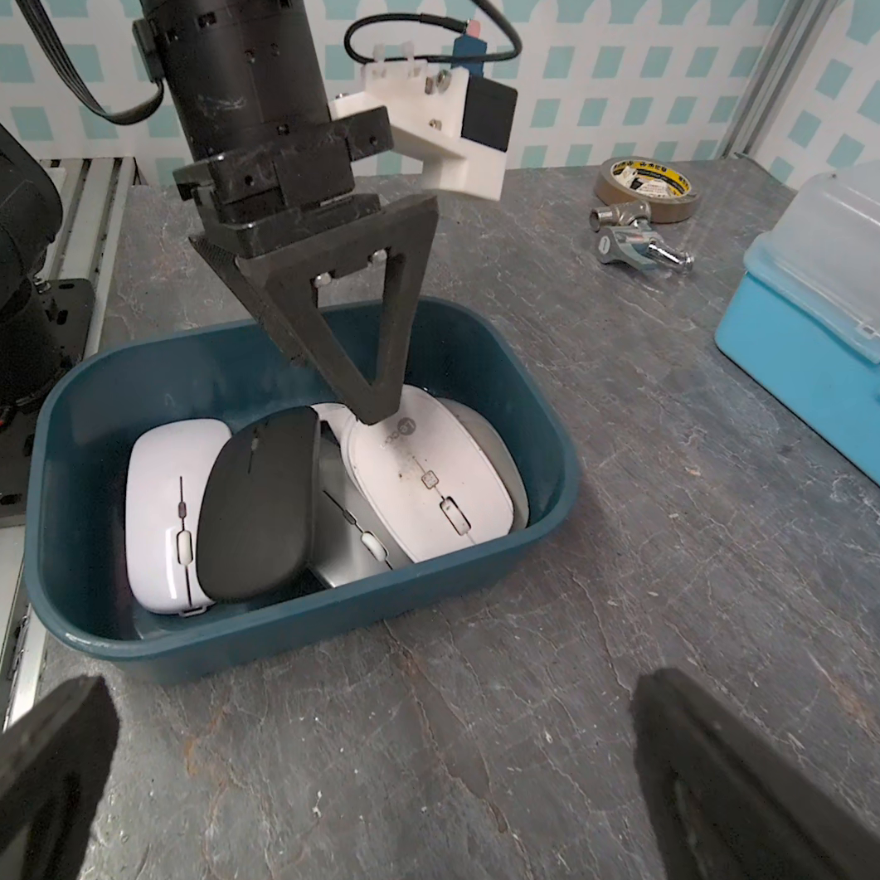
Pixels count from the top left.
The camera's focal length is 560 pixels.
**Question:** What's the spacing between the jaw tips and the white mouse seen at (415, 471) (centimeters)?
**Answer:** around 17 centimeters

